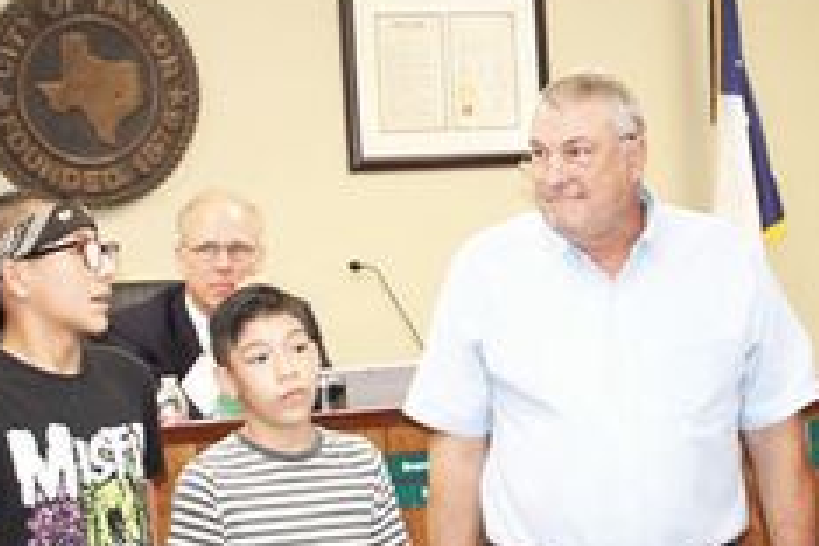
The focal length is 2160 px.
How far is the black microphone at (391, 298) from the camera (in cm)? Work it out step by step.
Edges: (350, 258), (424, 346)
Real size across the line of sight: about 35.8 cm
Size in the image = sqrt((424 - 350)^2 + (346 - 258)^2) = 115 px
Depth = focal length * real size / size in the image = 2160 * 35.8 / 115 = 672.4 cm
